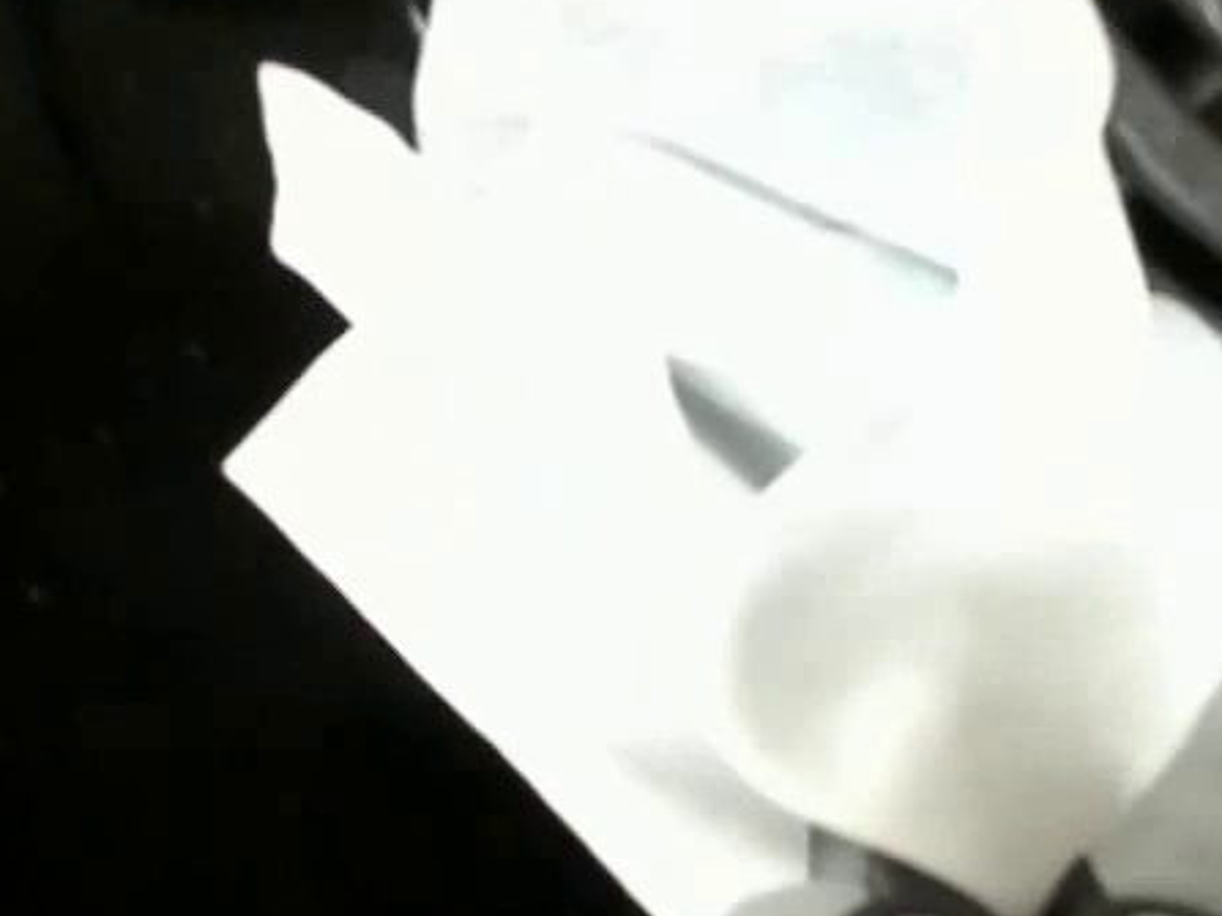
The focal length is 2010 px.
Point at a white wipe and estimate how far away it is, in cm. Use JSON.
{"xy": [750, 173], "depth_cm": 15.1}
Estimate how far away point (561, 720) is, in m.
0.155
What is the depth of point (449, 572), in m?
0.157
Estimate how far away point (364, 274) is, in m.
0.159
